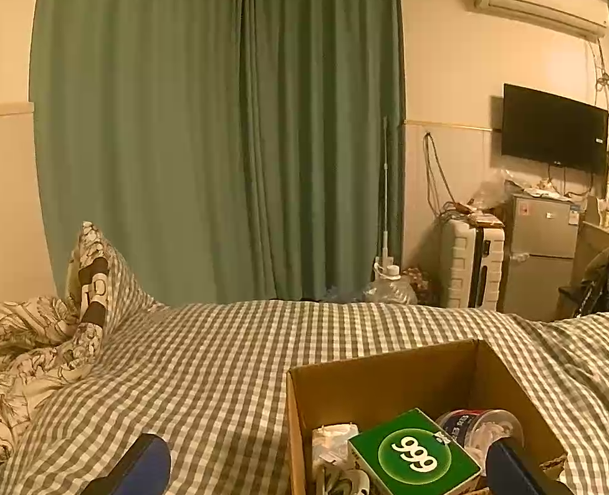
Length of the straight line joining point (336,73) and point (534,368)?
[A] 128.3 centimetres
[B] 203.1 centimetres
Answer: B
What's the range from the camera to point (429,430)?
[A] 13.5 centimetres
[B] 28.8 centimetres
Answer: B
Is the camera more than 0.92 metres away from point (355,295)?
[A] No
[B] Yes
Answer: B
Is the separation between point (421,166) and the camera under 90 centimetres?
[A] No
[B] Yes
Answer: A
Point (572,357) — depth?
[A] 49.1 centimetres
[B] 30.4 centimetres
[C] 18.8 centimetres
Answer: A
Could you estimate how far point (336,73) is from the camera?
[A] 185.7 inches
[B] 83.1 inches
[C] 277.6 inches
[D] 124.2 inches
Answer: B
